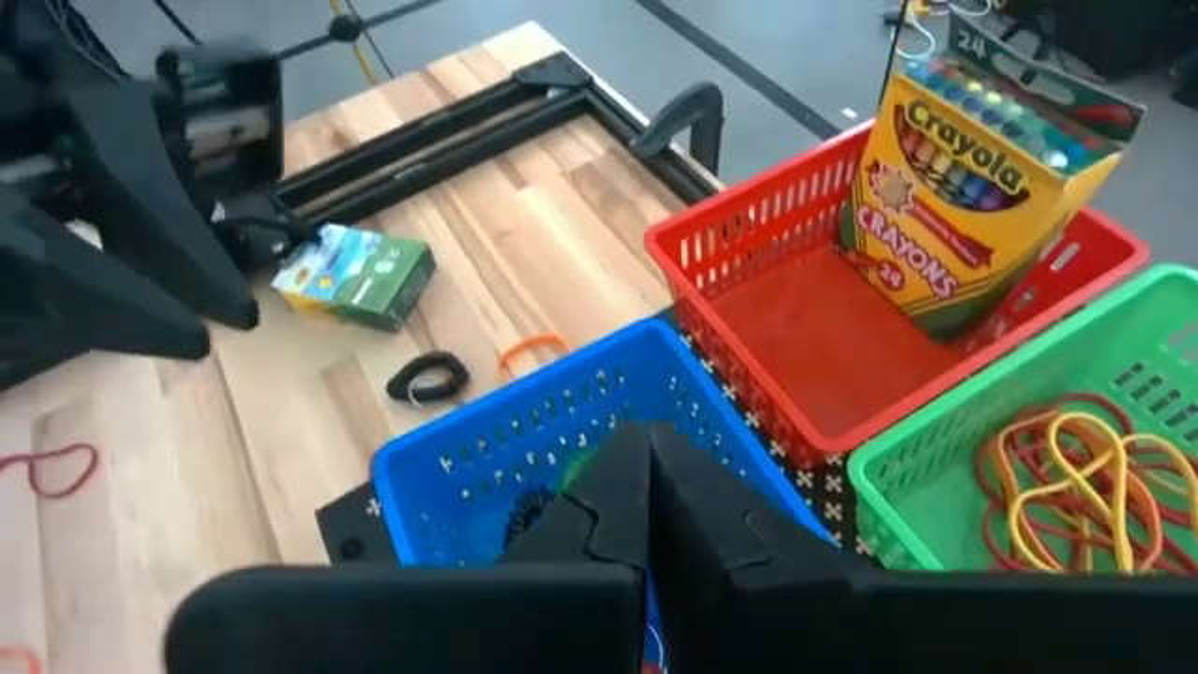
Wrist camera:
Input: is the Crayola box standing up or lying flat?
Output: It's standing up, leaning back a bit.
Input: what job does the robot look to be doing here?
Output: sorting small items into baskets
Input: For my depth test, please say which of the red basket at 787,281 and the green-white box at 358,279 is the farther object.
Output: the green-white box
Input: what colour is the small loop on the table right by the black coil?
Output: orange
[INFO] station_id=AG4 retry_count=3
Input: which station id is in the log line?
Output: The station id is AG4.
